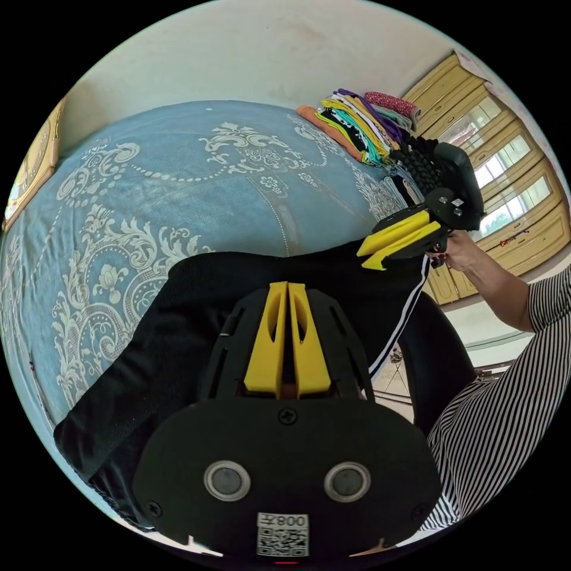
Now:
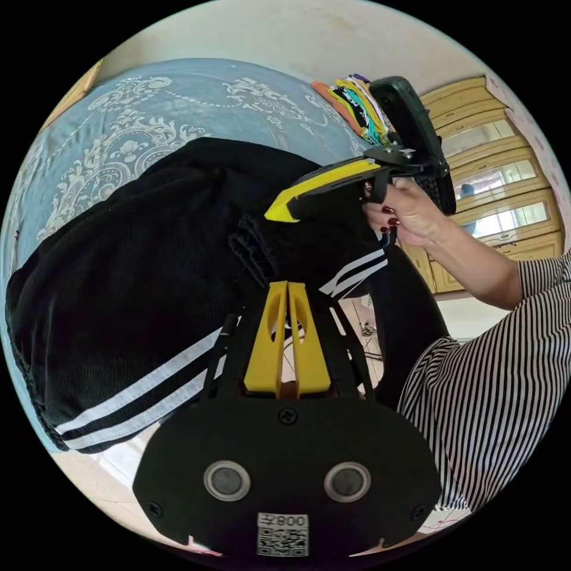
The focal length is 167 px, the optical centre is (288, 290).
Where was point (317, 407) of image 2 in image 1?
on the gripper
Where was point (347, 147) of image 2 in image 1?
[353, 186]
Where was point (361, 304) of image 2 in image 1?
hidden
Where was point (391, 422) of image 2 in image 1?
on the gripper
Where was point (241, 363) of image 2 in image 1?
on the gripper
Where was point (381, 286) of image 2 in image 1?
[410, 339]
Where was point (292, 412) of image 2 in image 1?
on the gripper
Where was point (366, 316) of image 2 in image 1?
hidden
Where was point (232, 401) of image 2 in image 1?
on the gripper
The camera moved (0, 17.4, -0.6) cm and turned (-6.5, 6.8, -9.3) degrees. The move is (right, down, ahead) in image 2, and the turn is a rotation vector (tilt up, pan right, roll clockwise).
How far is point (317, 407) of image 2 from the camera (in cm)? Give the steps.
Match in image 1: it moves with the camera, so can't triangulate
Estimated depth ≈ 4.9 cm
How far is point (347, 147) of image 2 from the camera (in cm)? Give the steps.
Match in image 1: (353, 186)
Lens distortion: too large to triangulate
Estimated depth ≈ 51.0 cm
